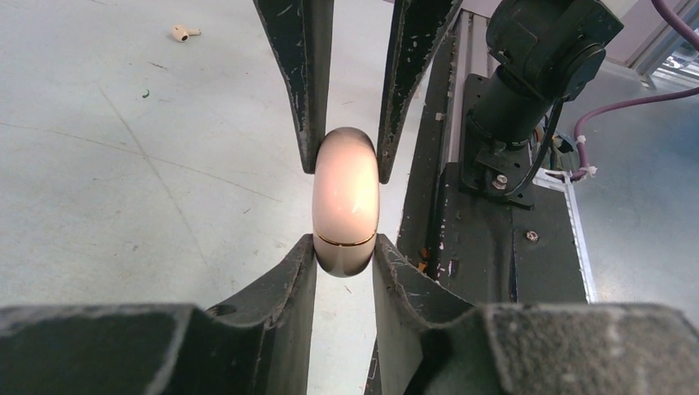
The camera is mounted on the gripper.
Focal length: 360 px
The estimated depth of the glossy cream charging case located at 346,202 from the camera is 11.1 cm.
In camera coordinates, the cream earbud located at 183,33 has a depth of 38.0 cm.
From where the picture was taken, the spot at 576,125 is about 41.9 cm away.
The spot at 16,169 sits 24.8 cm from the camera.
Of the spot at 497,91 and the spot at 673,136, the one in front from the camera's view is the spot at 497,91.
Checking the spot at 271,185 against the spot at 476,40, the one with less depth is the spot at 271,185.
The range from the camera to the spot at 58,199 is 24.0 cm.
